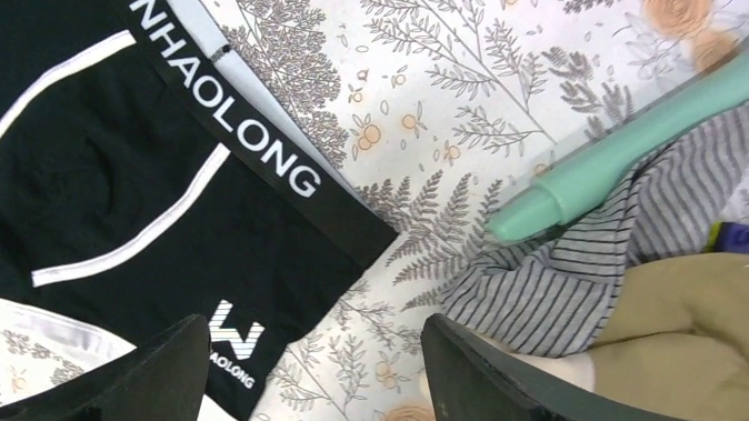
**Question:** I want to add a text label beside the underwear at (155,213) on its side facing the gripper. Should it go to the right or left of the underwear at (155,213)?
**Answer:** Right

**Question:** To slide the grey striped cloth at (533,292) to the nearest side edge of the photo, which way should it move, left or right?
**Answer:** Right

